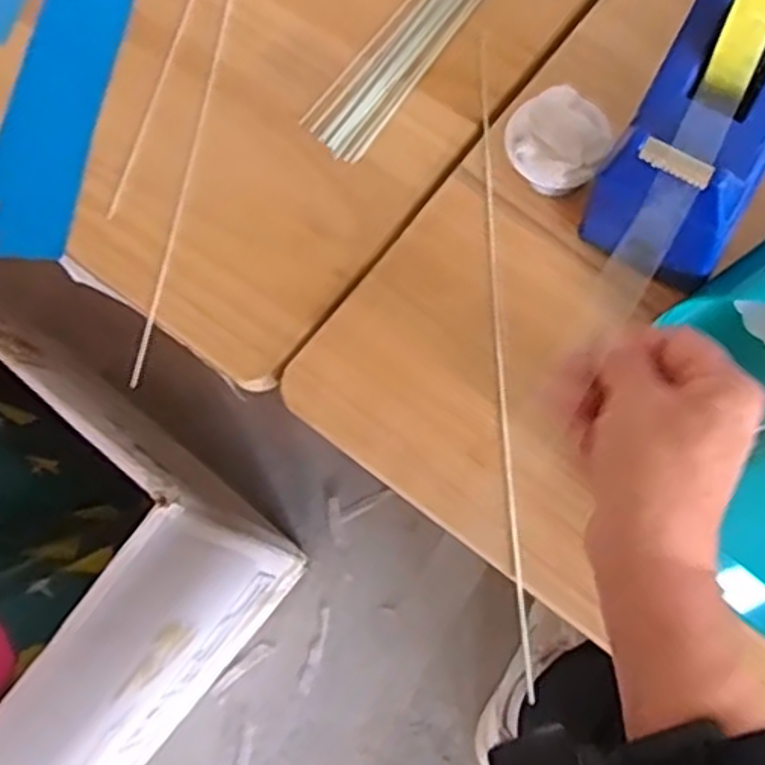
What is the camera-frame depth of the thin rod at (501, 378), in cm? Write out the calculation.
Edges: (480, 88), (530, 701)
True size across the view ~ 31.4 cm
Apparent size = sqrt((530 - 480)**2 + (701 - 88)**2) = 615 px
Focal length ~ 880 px
Distance from the camera = focal length * true size / apparent size = 880 * 31.4 / 615 = 44.9 cm
